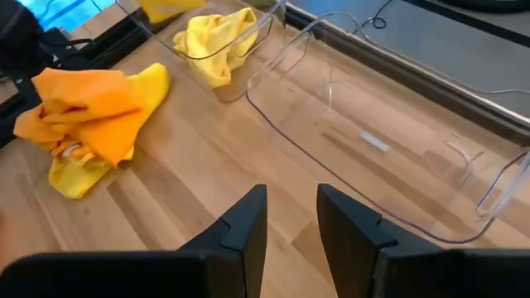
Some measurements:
(1) Looking at the image, is the bright yellow fluffy microfiber towel @ (217, 43) situated on the gripper's left or right?
Solution: left
(2) How much up or down, in end-effector terms, separates the jaws' aim from the bright yellow fluffy microfiber towel @ (217, 43) in cm? Roughly is fine.
Solution: 6 cm up
(3) How far ahead of the fingertips is the bright yellow fluffy microfiber towel @ (217, 43), measured along the gripper's pointing direction in cm? Roughly is fine.
Solution: ~37 cm
